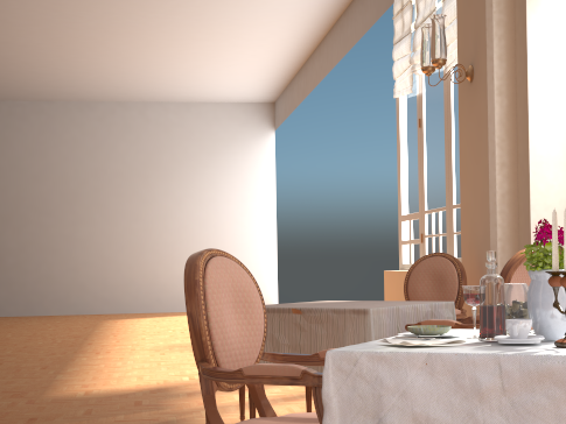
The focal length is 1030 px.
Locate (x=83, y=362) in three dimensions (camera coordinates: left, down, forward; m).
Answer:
(1.85, 1.40, 9.58)

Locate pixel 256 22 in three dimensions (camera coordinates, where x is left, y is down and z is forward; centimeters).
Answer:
(34, -244, 1347)

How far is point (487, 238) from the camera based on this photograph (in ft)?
18.6

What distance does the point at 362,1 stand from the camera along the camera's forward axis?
11.8 metres

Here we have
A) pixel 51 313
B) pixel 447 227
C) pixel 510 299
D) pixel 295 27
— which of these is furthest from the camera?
pixel 51 313

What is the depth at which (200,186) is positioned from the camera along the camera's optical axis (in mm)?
19807

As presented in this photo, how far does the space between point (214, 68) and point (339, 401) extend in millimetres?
14441

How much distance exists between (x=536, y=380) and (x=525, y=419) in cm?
9

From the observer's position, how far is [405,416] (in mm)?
2293

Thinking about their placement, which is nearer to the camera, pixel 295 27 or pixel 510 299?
pixel 510 299

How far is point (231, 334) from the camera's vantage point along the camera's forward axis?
2923mm

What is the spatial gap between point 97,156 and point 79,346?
8502 mm

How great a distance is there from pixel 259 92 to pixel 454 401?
1686 cm

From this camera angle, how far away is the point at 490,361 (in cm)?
222

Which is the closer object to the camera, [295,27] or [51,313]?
[295,27]

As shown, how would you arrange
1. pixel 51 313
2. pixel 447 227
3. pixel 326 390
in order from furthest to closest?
pixel 51 313 > pixel 447 227 > pixel 326 390

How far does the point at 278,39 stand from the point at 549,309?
40.3 feet

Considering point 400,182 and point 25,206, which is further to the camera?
point 25,206

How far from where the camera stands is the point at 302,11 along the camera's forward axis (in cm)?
1289

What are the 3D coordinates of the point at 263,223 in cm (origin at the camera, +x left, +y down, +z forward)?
(38, 22, 1993)

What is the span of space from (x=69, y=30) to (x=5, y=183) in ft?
20.7

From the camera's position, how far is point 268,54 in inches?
609

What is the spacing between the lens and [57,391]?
7.36m
